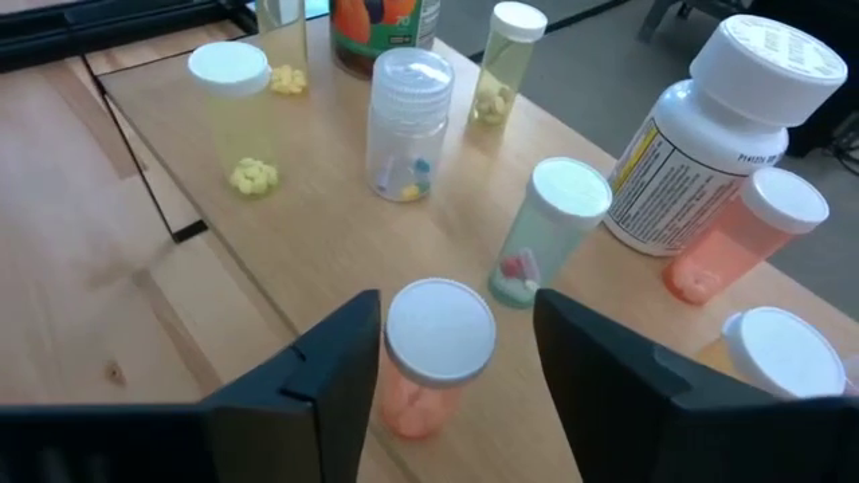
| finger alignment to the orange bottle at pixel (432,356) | 9 millimeters left, 2 millimeters down |
